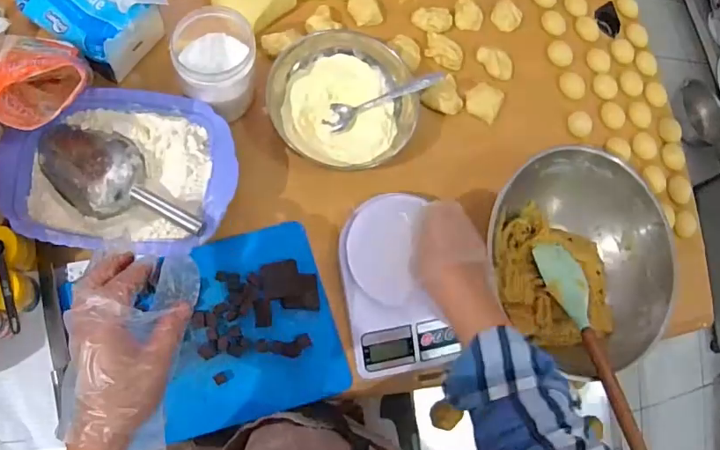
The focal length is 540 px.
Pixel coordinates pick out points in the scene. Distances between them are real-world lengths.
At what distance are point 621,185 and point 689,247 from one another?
0.642ft

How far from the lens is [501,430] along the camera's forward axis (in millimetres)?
390

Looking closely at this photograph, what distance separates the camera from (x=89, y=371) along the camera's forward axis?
12.66 inches

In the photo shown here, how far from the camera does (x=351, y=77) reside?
2.106ft

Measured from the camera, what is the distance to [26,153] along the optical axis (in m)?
0.520

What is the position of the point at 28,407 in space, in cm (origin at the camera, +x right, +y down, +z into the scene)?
(-36.3, 20.8, 49.6)

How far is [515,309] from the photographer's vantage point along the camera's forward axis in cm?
61.9

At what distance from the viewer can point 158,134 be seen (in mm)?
555

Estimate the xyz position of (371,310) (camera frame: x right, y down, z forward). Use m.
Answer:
(0.013, 0.093, 0.588)

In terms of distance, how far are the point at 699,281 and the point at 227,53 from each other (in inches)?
29.54

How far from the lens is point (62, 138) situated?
0.548 m

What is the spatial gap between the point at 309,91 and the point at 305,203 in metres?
0.132

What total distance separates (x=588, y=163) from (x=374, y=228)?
27.7 centimetres

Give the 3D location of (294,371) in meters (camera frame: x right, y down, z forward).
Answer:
(-0.069, 0.159, 0.571)

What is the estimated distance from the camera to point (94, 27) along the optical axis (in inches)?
21.28

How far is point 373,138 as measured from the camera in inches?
24.27

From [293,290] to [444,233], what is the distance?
0.184 m
